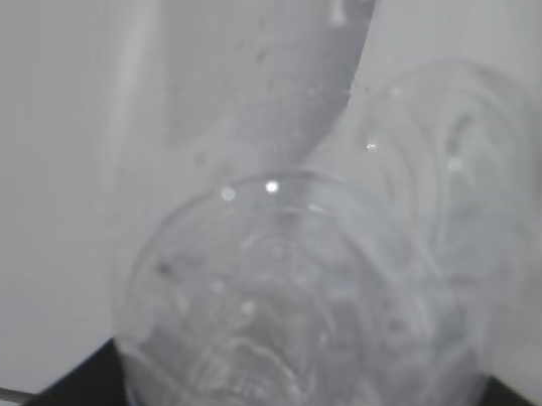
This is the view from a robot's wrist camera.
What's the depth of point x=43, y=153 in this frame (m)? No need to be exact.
0.32 m

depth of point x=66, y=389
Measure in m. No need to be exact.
0.08 m

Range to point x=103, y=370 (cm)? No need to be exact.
8 cm

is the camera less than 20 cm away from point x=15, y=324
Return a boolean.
False

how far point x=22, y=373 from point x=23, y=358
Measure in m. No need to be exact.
0.01 m

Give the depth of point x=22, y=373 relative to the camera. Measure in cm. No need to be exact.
32 cm

